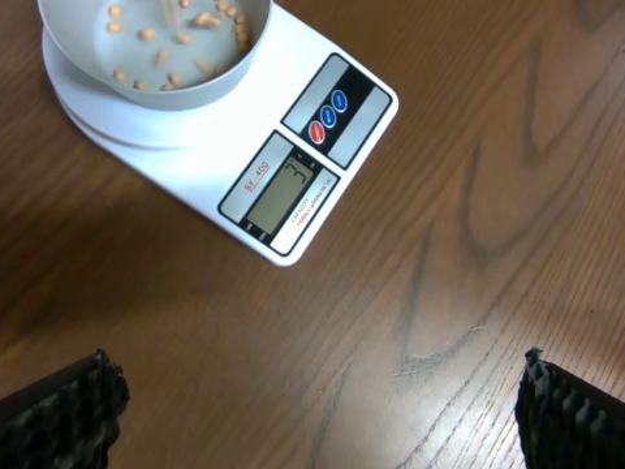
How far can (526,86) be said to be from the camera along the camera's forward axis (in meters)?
0.338

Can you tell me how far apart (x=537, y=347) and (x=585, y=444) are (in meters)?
0.257

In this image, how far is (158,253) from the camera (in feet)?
0.927

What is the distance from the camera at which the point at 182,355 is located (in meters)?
0.273

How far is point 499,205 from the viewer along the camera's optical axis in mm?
317

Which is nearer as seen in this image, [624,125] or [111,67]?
[111,67]

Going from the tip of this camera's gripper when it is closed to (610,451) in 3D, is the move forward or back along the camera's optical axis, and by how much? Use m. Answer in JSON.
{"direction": "back", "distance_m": 0.026}

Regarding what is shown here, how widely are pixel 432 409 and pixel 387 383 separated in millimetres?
36

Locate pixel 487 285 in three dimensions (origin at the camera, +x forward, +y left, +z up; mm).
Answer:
(305, -128, -38)

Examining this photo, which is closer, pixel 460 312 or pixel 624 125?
pixel 460 312

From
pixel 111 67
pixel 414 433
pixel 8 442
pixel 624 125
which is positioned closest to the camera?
pixel 8 442

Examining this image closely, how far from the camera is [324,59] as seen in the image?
0.296 m

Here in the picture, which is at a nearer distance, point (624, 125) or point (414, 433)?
point (414, 433)

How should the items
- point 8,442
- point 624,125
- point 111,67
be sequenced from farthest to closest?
point 624,125 → point 111,67 → point 8,442

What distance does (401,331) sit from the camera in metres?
0.292

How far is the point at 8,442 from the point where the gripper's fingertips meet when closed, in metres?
0.057

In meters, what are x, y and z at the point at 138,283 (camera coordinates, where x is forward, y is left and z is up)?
(0.278, 0.113, -0.032)

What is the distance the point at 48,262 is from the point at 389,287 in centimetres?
22.5

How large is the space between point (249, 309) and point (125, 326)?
0.078 meters

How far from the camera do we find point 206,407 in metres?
0.269

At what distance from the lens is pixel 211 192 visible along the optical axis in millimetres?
270

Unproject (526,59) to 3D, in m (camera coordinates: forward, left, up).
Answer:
(0.343, -0.177, 0.145)

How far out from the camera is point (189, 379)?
0.271 m

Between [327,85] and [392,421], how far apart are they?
0.233 meters

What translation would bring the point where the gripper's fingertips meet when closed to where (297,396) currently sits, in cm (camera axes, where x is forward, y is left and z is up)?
(18.1, 1.2, -7.2)

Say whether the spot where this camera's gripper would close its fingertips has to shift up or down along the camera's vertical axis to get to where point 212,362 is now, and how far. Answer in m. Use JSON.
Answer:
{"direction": "down", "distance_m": 0.049}

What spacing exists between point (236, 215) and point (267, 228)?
2.1cm
